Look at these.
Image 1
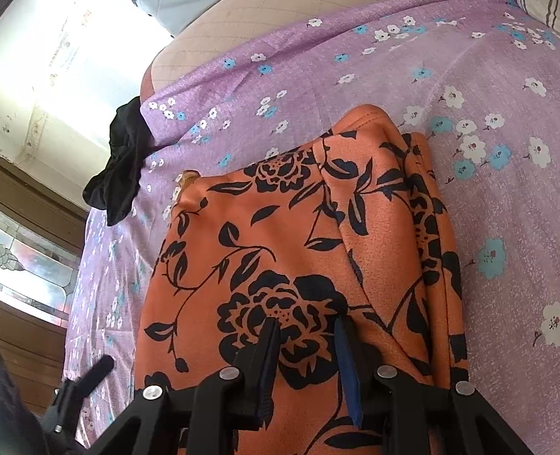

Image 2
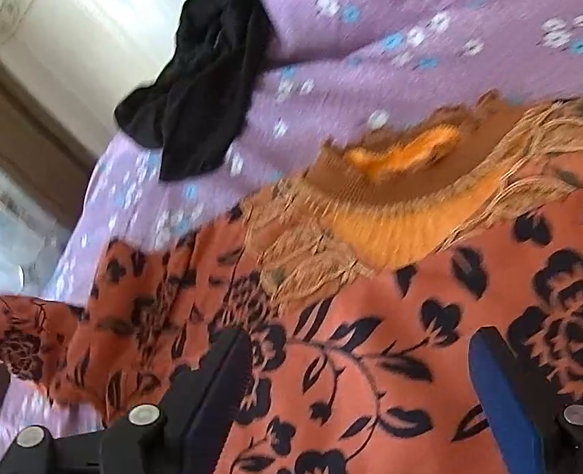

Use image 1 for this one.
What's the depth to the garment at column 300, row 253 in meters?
0.140 m.

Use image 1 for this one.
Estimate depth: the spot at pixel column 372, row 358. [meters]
0.082 m.

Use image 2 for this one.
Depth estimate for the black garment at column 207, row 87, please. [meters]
0.519 m.

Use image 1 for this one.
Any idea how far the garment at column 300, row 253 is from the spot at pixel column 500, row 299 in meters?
0.114 m.

